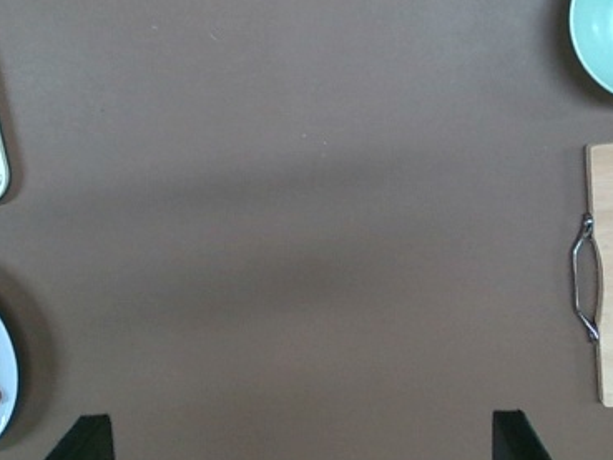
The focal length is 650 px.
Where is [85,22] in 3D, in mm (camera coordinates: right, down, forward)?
(-198, -187, 577)

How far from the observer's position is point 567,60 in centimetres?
51.6

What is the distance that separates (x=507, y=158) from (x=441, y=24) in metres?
0.128

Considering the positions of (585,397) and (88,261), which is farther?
(88,261)

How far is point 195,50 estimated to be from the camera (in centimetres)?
56.6

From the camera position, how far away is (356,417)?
0.618 m

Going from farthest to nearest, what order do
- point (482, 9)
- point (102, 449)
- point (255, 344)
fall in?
point (255, 344) → point (482, 9) → point (102, 449)

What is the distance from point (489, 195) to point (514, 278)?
0.078 meters

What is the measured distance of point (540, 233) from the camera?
0.551 m

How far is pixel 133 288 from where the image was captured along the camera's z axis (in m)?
0.628

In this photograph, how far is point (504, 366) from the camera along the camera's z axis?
582 millimetres

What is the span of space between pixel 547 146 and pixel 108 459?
47.3 cm

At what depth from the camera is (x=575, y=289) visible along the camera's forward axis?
1.814 feet

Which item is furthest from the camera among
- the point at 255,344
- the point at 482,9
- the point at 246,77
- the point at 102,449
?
the point at 255,344

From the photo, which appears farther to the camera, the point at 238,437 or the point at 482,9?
the point at 238,437

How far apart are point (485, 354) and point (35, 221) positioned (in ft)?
1.448

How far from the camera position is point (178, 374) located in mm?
640

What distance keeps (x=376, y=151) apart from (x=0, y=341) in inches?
15.62

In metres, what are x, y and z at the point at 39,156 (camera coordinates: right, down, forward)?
(-0.250, -0.069, 0.614)

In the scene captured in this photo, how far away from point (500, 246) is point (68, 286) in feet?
1.346

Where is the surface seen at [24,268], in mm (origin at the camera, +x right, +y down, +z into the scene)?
(-273, 36, 644)

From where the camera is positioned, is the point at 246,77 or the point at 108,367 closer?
the point at 246,77

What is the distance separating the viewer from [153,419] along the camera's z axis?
2.155 feet
